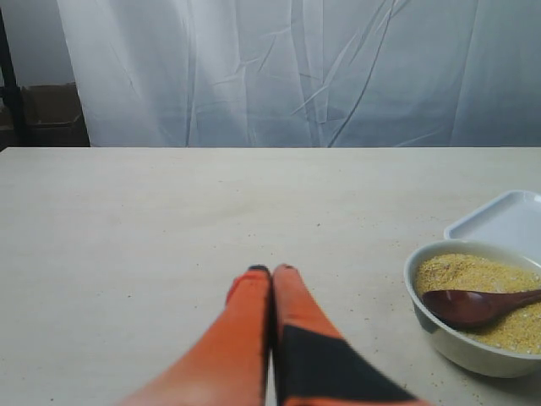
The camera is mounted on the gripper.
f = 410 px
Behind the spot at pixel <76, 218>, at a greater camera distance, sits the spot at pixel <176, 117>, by 29.8 cm.
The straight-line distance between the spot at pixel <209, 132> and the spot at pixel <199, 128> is 2.0 cm.
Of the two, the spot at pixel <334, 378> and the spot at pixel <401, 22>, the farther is the spot at pixel <401, 22>.
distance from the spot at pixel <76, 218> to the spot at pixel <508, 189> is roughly 58.6 cm
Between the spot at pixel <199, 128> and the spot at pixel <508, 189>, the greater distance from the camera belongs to the spot at pixel <199, 128>.
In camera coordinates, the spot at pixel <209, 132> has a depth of 83.8 cm.
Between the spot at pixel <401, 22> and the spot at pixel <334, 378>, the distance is 76.8 cm.
